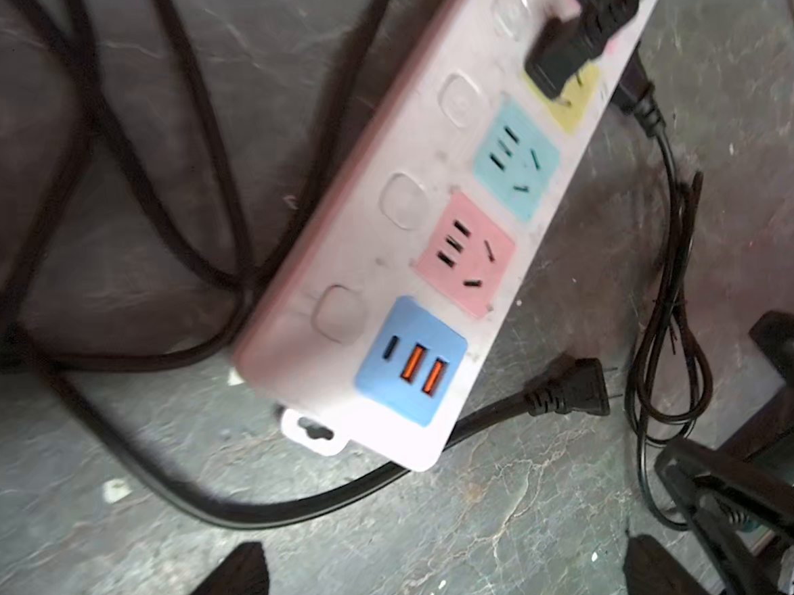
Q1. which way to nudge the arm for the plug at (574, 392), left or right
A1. right

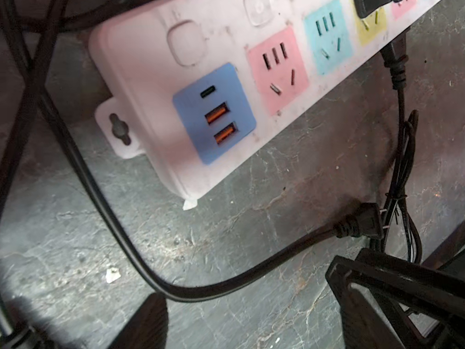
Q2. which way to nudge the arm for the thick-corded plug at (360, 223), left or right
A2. right

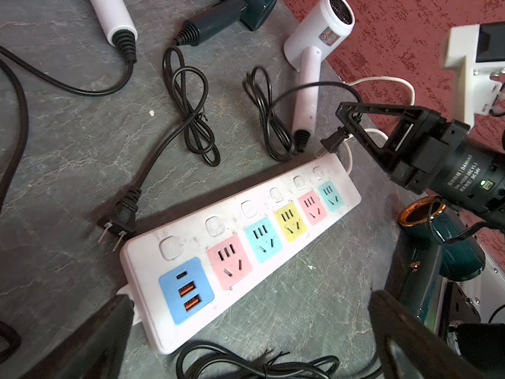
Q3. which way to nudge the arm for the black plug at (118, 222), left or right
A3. left

